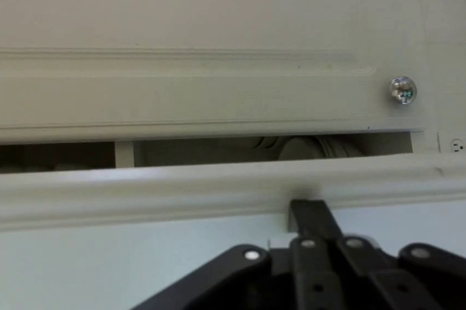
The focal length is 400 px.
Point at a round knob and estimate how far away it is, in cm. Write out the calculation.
Location: (403, 90)
Endpoints: (399, 76), (406, 104)
Size in pixels = √((406 - 399)² + (104 - 76)²) = 29 px
Real size ≈ 3.2 cm
Depth = focal length × real size / size in pixels = 400 × 3.2 / 29 = 44.1 cm
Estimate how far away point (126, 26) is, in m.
0.398
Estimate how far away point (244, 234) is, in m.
0.181
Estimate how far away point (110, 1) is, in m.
0.399
